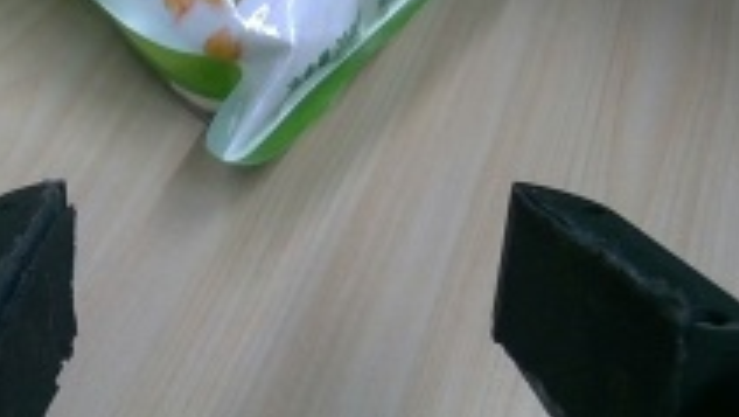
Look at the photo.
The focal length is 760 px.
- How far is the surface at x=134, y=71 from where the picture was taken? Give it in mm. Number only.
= 221
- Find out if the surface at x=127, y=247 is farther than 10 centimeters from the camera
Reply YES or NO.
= YES
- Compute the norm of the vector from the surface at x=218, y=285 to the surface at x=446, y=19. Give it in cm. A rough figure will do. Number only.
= 13
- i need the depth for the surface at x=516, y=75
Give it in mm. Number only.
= 250
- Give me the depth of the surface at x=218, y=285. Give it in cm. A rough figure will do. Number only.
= 18
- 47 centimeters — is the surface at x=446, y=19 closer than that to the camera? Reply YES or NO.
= YES
